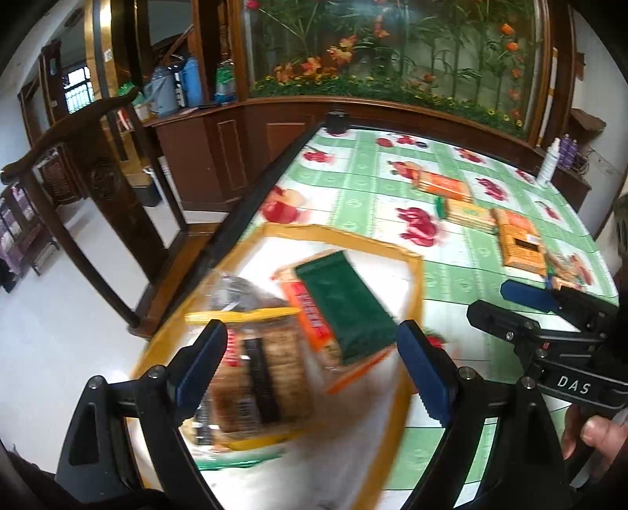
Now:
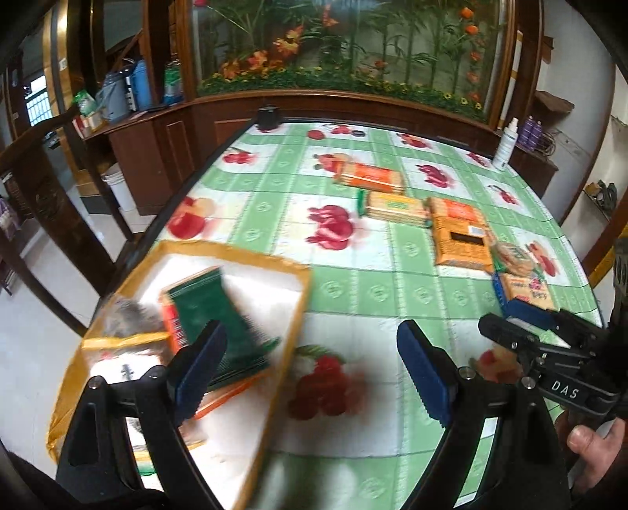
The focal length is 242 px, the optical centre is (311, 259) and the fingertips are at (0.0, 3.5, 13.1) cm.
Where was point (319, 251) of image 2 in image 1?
[412, 246]
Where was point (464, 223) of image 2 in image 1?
[523, 232]
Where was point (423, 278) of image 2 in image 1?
[495, 275]
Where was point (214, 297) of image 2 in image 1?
[345, 277]
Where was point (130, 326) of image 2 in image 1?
[250, 300]
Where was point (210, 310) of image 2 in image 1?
[345, 288]
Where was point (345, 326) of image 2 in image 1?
[442, 311]
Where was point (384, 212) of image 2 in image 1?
[461, 217]
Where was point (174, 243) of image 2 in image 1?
[278, 225]
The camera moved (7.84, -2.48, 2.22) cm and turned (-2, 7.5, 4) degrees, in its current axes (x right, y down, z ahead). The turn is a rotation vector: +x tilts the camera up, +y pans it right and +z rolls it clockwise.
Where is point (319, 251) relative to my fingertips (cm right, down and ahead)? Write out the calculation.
Match in image 1: (412, 246)
Lens distortion: too large to triangulate
Estimated depth ≈ 27.8 cm
Right of the camera = (x - centre x) × depth / focal length = (319 - 311) × 27.8 / 242 = 0.9 cm
Down from the camera = (y - centre y) × depth / focal length = (251 - 259) × 27.8 / 242 = -0.9 cm
Offset = (right, down, depth) - fingertips = (0.9, -0.9, 27.8) - (0.0, 3.5, 13.1) = (0.9, -4.4, 14.7) cm
Between the fingers? no
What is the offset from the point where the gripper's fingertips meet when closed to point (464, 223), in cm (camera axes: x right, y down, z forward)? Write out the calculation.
Match in image 1: (523, 232)
Lens distortion: too large to triangulate
Estimated depth ≈ 27.7 cm
Right of the camera ≈ 20.8 cm
Down from the camera ≈ -4.8 cm
Offset = (right, down, depth) - fingertips = (20.8, -4.8, 27.7) - (0.0, 3.5, 13.1) = (20.8, -8.3, 14.6) cm
Between the fingers? no
